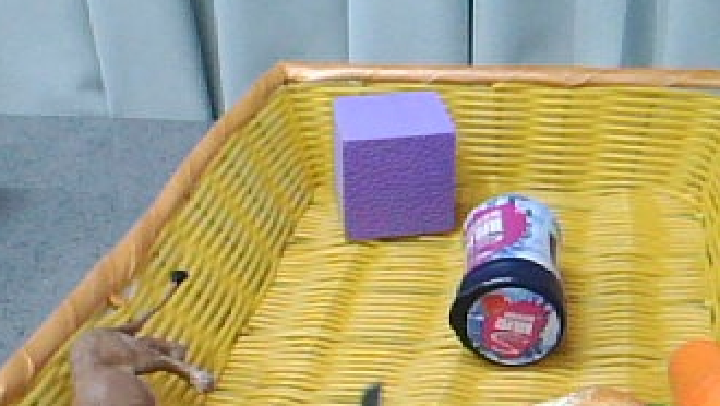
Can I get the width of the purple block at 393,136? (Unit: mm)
63
